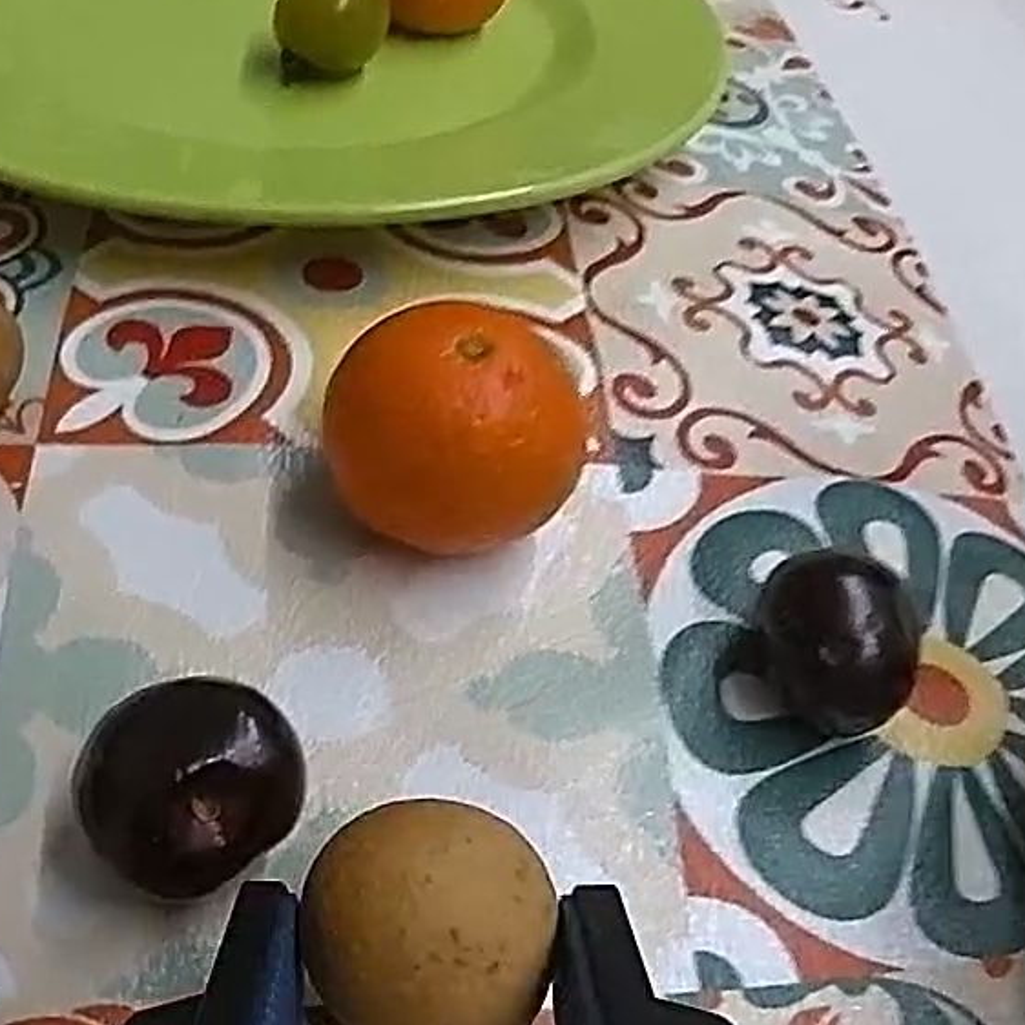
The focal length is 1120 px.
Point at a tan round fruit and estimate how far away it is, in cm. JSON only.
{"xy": [424, 911], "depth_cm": 10.6}
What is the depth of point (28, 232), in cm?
20.7
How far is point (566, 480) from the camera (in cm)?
16.4
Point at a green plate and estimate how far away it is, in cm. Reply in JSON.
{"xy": [39, 30], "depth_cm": 23.9}
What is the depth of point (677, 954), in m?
0.147
